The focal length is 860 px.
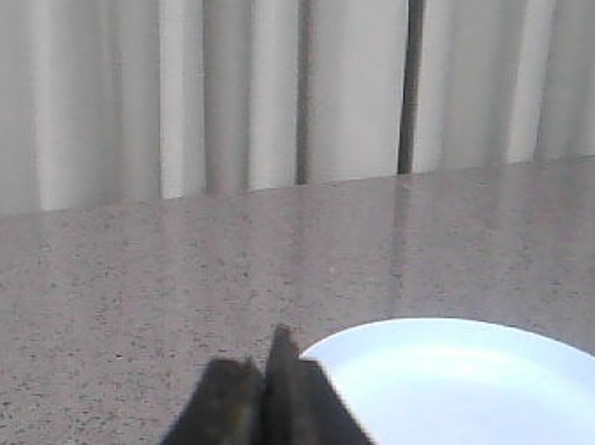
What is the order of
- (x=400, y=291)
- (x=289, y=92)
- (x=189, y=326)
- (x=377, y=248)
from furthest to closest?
(x=289, y=92)
(x=377, y=248)
(x=400, y=291)
(x=189, y=326)

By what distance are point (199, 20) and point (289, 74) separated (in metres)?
0.102

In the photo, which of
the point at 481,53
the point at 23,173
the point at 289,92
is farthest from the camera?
the point at 481,53

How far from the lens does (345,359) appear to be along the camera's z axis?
47.6 cm

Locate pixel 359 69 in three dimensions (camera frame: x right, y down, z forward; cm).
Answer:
(6.0, -14.7, 83.4)

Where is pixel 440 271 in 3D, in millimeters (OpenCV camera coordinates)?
(105, 36, 637)

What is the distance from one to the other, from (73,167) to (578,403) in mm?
473

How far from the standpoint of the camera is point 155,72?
76.0 cm

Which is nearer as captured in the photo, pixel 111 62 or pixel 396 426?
pixel 396 426

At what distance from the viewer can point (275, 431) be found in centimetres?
10.5

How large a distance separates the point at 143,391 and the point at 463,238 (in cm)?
33.5

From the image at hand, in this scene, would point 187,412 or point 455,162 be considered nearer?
point 187,412

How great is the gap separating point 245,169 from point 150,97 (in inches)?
4.71

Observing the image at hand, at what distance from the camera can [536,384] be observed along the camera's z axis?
0.471 meters

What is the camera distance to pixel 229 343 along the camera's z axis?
1.707ft

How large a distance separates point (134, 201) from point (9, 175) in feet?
0.372

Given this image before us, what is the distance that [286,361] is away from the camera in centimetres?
11.4

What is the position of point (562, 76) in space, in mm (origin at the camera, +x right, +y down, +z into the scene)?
(284, -157, 943)

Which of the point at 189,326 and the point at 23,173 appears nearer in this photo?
the point at 189,326

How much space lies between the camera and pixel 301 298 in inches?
23.10

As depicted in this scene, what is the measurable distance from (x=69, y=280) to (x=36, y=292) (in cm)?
3.0

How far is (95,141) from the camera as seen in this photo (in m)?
0.760

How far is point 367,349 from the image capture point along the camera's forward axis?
486 millimetres
